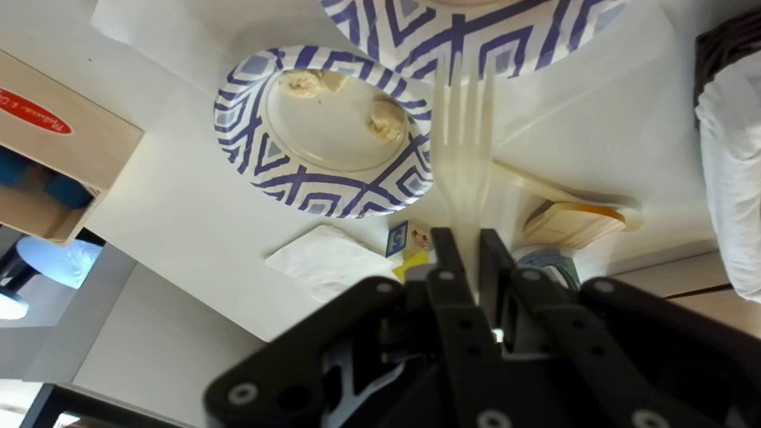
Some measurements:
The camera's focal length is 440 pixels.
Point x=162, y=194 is 0.0 centimeters above the table.
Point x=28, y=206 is 4.1 centimeters above the table.
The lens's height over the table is 23.1 centimeters.
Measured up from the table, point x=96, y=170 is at 5.1 centimeters.
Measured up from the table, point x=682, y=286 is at 3.6 centimeters.
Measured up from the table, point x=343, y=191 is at 2.1 centimeters.
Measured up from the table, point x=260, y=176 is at 3.3 centimeters.
